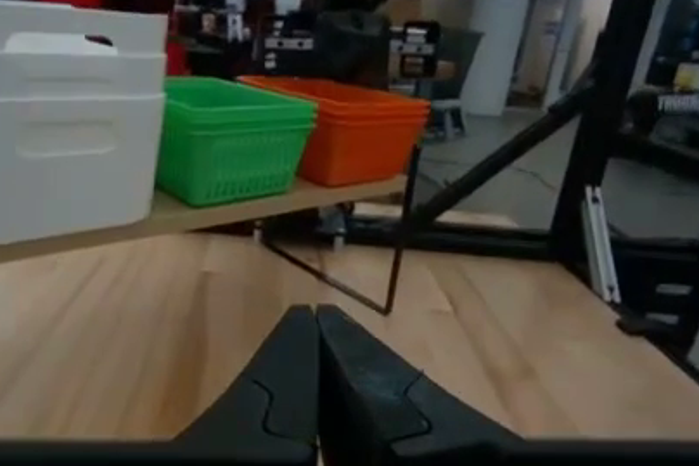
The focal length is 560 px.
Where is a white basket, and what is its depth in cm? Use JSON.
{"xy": [35, 165], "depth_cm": 31.6}
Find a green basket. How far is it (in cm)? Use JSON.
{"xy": [227, 161], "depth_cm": 39.9}
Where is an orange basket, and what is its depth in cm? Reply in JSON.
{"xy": [371, 123], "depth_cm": 45.8}
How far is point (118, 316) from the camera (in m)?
0.533
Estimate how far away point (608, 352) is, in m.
0.551
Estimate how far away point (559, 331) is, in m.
0.581
